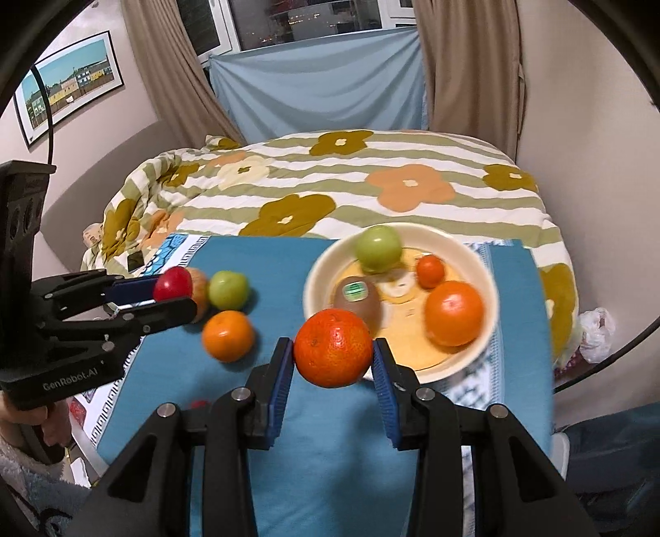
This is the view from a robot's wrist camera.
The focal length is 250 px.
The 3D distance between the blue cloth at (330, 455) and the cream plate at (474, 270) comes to 0.24 m.
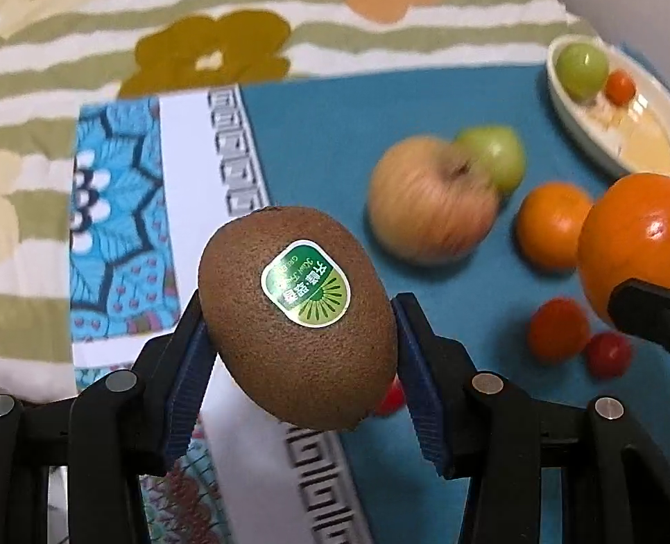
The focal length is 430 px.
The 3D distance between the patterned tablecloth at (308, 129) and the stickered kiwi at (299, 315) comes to 0.22 m.
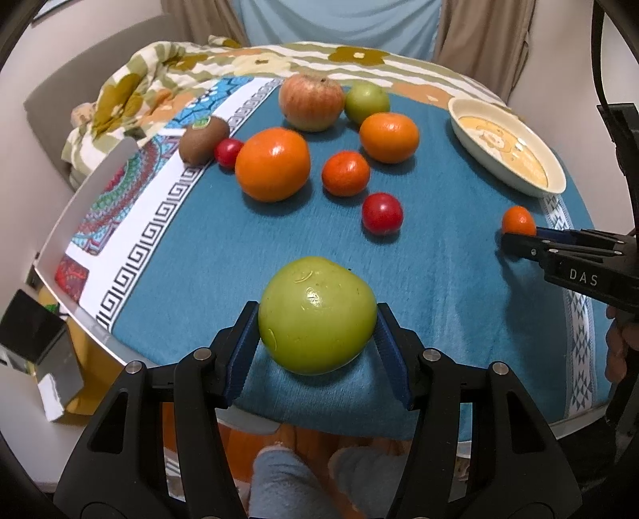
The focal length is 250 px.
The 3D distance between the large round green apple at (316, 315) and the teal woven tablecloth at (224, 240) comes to 0.12 m.
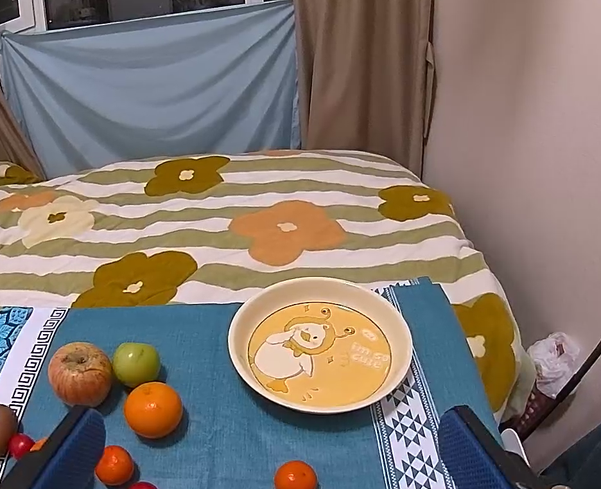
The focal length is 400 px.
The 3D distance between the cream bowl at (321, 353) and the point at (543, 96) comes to 0.87 m.
